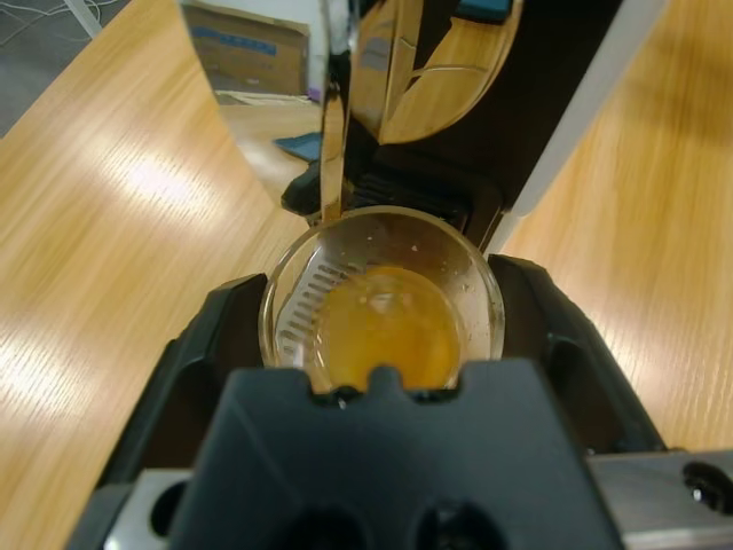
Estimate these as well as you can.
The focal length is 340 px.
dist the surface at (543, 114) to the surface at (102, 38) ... 42.9 cm.
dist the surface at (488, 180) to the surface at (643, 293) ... 17.3 cm.
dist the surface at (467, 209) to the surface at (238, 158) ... 21.1 cm.
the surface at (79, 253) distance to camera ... 23.6 cm.
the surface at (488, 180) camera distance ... 9.6 cm.
